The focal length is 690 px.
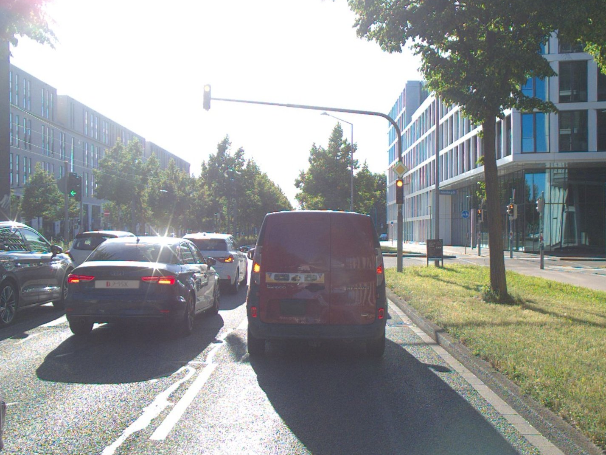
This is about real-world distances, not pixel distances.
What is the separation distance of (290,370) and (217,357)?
1.19 metres

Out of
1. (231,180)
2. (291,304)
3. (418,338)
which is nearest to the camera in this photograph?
(291,304)

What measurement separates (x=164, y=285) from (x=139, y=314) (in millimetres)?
502

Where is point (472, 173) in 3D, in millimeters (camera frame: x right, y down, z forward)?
(15587, -4709, 62386)

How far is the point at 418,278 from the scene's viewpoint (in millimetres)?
20597

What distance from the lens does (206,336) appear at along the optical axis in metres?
10.2

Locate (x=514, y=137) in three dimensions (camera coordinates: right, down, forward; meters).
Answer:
(15.48, -6.28, 49.69)

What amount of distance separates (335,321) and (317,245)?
89 cm

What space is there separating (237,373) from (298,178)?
63214 millimetres

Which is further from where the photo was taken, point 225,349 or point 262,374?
point 225,349

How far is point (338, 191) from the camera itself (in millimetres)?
67103

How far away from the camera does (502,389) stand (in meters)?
6.71

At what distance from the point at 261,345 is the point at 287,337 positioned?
443 millimetres

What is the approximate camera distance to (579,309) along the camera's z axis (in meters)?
12.8

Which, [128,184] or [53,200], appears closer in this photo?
[128,184]

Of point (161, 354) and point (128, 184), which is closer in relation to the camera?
point (161, 354)

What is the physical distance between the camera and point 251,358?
27.8ft

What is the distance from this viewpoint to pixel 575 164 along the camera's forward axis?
5114 cm

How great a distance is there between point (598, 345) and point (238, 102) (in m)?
17.8

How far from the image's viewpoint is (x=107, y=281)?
9.60 metres

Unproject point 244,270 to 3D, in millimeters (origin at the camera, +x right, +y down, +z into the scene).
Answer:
(-1588, 1120, 18706)

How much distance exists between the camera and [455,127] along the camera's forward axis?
232 feet

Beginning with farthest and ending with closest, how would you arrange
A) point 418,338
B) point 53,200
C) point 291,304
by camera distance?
point 53,200, point 418,338, point 291,304
